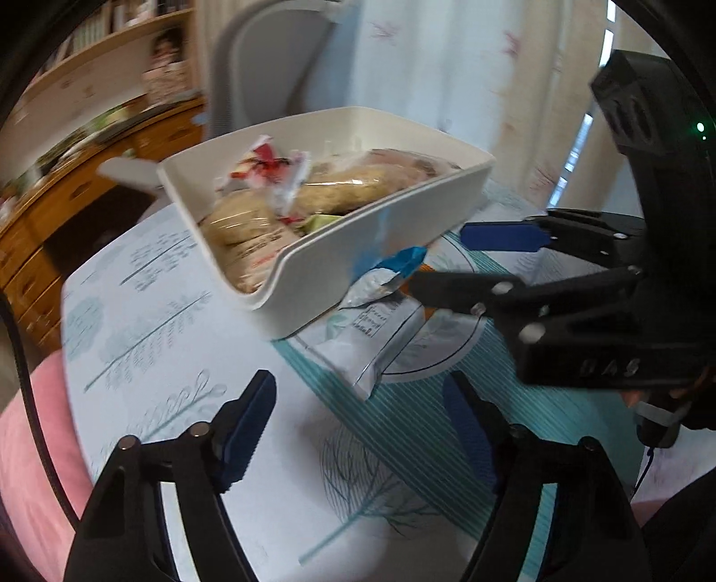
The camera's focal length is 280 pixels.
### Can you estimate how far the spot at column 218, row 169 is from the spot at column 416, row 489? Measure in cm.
approximately 38.1cm

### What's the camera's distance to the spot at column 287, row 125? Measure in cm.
approximately 30.6cm

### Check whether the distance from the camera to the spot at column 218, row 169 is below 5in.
no

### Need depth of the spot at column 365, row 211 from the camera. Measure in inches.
approximately 6.3in

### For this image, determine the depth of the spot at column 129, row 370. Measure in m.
approximately 0.171m

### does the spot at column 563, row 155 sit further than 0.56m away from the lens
no

